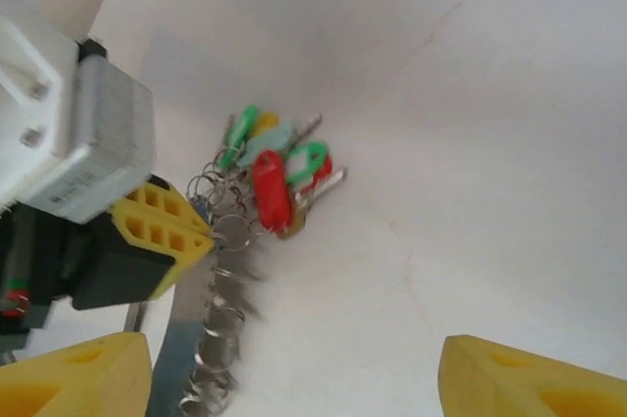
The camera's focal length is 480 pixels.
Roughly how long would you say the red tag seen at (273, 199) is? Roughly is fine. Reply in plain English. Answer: 5 cm.
